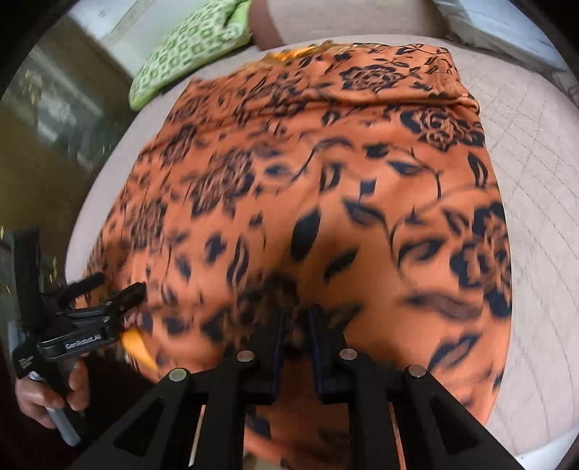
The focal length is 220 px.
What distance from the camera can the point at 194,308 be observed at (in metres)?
0.154

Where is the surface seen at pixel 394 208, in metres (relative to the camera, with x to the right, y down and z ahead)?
(0.062, -0.028, 0.125)

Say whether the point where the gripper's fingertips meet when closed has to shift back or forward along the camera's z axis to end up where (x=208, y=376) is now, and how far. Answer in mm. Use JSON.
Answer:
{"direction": "back", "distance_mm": 61}

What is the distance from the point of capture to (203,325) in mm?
147

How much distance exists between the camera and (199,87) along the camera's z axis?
1.005 feet

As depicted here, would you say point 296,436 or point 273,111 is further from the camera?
point 273,111

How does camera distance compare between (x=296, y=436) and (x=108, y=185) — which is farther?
(x=108, y=185)

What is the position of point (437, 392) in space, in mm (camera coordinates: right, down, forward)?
(47, 45, 51)

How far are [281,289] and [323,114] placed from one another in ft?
0.535

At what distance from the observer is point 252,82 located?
0.245 m

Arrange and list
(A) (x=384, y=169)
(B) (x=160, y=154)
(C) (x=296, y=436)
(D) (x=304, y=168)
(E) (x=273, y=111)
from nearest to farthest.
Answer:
(C) (x=296, y=436) → (A) (x=384, y=169) → (D) (x=304, y=168) → (E) (x=273, y=111) → (B) (x=160, y=154)

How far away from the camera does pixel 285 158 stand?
17.3 centimetres

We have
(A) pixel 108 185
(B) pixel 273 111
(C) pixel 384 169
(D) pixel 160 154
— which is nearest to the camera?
(C) pixel 384 169

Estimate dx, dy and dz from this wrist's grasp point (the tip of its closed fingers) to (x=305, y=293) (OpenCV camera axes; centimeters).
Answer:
(0.6, -1.3, 0.2)

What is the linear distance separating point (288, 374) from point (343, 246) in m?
0.083

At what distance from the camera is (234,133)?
8.69 inches

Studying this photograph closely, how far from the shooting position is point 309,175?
156mm

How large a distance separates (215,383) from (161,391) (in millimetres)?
19

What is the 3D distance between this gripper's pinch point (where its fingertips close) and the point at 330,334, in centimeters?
4.2

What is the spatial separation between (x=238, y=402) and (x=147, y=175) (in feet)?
1.094

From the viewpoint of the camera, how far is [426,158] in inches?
5.03

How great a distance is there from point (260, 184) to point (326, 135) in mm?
70

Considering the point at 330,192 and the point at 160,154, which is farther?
the point at 160,154

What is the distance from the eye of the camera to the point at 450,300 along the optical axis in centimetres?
9.4

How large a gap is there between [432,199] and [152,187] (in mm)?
304

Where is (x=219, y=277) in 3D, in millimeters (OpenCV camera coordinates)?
(-53, 17, 155)

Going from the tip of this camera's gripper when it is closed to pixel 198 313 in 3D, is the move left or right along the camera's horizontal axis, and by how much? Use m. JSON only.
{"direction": "left", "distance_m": 0.071}
